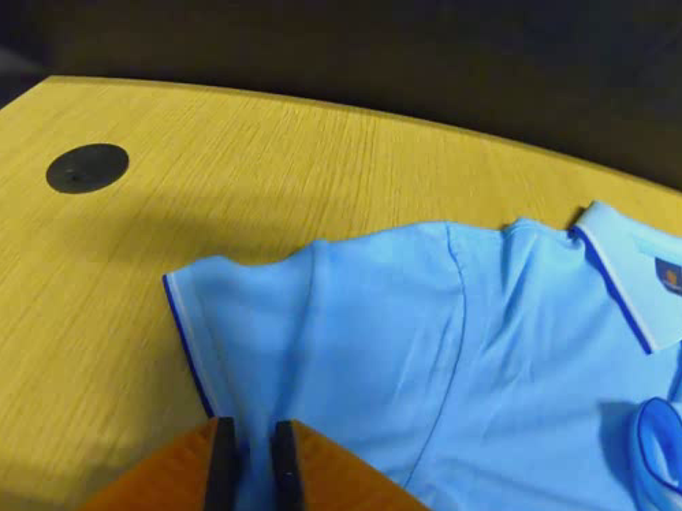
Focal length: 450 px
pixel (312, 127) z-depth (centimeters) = 30
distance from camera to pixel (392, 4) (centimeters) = 23
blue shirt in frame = Yes.
